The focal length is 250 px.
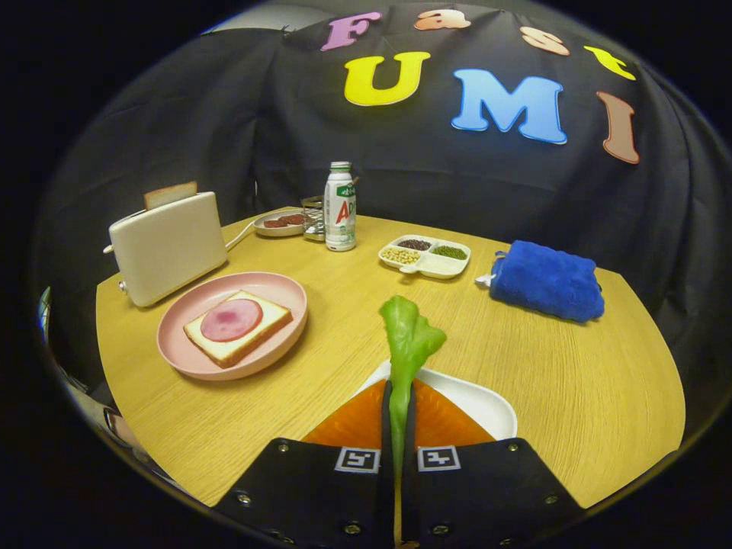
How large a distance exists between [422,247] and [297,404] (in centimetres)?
41.7

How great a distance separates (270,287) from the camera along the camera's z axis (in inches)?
14.23

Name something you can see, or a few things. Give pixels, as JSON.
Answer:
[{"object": "toaster", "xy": [167, 248]}, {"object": "leafy greens", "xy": [407, 339]}, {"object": "slice", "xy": [169, 194]}, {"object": "white tray", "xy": [487, 408]}, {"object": "pink plate", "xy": [174, 354]}]

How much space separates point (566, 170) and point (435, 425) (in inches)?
30.56

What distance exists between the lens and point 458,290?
379mm

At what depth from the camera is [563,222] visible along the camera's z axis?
54.6 cm

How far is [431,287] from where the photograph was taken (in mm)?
392

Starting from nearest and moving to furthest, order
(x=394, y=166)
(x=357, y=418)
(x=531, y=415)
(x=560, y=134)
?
(x=357, y=418)
(x=531, y=415)
(x=560, y=134)
(x=394, y=166)

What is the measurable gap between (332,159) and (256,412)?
87.6cm

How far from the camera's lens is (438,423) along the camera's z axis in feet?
0.28

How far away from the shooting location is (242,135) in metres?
0.84

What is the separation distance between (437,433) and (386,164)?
811mm

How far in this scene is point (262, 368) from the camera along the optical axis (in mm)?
233

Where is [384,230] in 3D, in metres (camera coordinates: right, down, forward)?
(0.049, -0.138, 0.672)

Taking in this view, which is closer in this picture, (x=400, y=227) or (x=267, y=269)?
(x=267, y=269)

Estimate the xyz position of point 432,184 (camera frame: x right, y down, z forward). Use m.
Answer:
(0.194, -0.316, 0.697)

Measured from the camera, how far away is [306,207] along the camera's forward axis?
569 mm

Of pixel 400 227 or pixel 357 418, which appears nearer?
pixel 357 418
